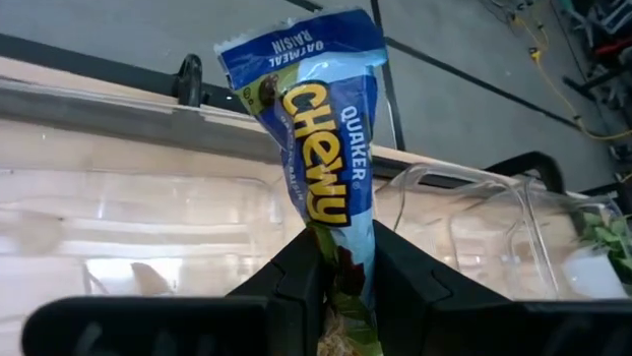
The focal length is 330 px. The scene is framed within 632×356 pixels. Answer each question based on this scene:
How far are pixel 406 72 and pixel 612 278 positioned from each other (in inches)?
74.11

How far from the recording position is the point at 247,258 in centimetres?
26.2

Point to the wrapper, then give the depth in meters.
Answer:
(344, 232), 0.076 meters

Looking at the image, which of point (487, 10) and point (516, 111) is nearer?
point (516, 111)

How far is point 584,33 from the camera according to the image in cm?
449.2

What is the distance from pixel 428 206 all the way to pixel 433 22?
2689mm

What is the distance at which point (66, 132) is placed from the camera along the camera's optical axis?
0.749 ft

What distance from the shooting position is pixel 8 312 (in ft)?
0.60

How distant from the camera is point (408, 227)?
0.38 metres

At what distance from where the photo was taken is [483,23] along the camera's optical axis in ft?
10.50

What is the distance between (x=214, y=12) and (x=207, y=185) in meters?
1.45

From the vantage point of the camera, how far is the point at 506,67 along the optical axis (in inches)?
122.33

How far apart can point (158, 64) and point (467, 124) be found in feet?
6.55

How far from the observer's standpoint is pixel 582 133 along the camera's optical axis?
354.8cm

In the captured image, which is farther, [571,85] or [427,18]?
[571,85]

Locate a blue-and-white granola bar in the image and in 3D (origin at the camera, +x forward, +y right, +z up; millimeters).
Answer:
(324, 125), at (72, 2, 11)

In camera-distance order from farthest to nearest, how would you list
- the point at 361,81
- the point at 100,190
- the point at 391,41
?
the point at 391,41, the point at 100,190, the point at 361,81

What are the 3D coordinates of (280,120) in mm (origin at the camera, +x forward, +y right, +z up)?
(77, -8, 13)

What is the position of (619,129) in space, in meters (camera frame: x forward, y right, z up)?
(3.996, 3.730, 0.592)
